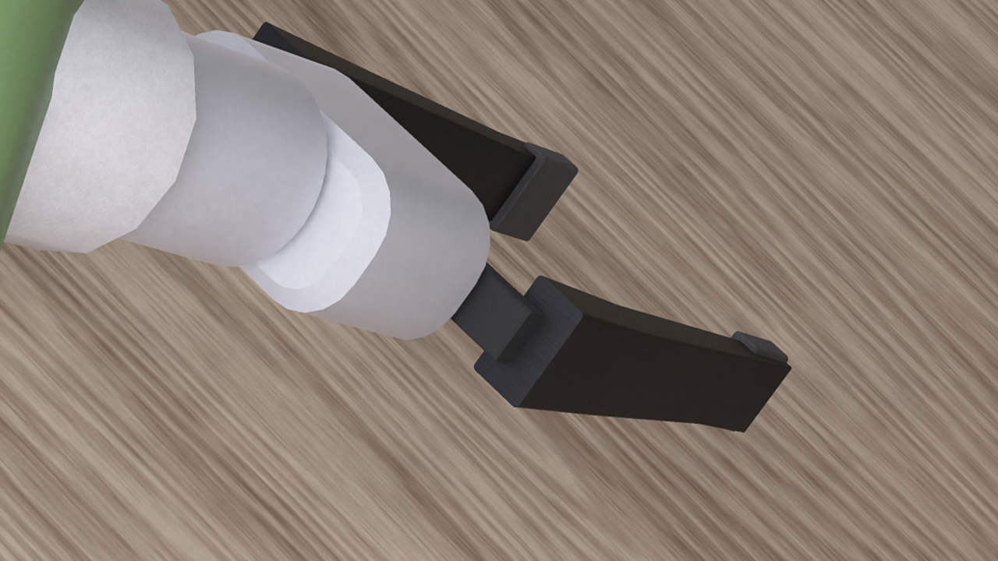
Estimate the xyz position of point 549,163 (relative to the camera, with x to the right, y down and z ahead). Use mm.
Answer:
(13, -30, 1061)

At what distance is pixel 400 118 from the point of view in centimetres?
101.6

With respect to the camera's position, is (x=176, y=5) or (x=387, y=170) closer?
(x=387, y=170)

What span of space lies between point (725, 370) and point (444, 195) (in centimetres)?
11.4

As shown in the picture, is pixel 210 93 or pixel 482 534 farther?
pixel 482 534

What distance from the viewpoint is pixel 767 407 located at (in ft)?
3.86

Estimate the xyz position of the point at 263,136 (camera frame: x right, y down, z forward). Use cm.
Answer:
(-4.9, -3.0, 87.8)

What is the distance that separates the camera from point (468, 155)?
3.415 ft

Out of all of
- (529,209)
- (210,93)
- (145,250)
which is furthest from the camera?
(145,250)

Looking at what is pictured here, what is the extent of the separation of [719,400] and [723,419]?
1.1cm

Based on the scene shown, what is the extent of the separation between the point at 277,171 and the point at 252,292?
0.27m

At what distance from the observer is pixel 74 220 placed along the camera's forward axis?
83.9 centimetres

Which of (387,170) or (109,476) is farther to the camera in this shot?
(109,476)

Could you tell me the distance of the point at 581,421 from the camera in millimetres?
1158

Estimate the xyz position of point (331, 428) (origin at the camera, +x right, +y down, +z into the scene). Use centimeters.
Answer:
(-4.5, 4.0, 113.5)

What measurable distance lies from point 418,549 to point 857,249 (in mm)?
177

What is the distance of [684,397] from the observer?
99.5cm

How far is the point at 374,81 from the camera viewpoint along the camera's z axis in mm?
1009

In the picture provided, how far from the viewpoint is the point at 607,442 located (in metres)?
1.16

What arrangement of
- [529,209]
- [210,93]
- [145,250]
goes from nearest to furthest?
1. [210,93]
2. [529,209]
3. [145,250]

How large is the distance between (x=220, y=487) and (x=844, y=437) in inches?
7.18

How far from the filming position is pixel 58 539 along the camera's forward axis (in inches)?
43.04

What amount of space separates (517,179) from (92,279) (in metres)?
0.14
